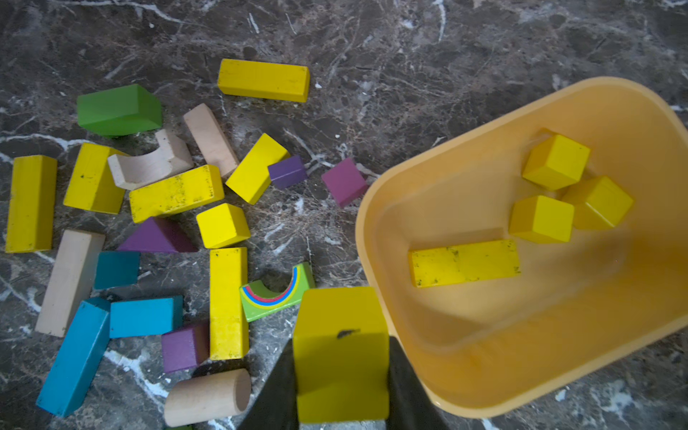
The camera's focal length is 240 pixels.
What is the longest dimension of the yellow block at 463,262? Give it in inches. 3.6 inches.
